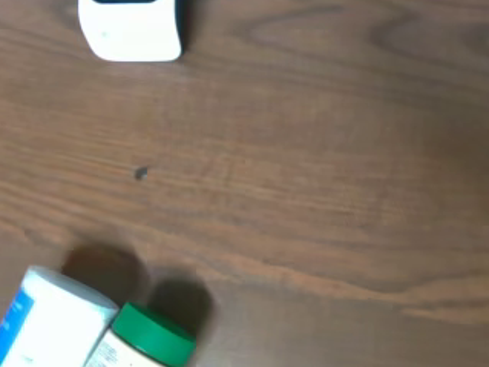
Q1. How long is the green lid in actual size? Give it in meters.
A1. 0.065

Q2. Quick check: width of the green lid? Give it in meters.
A2. 0.032

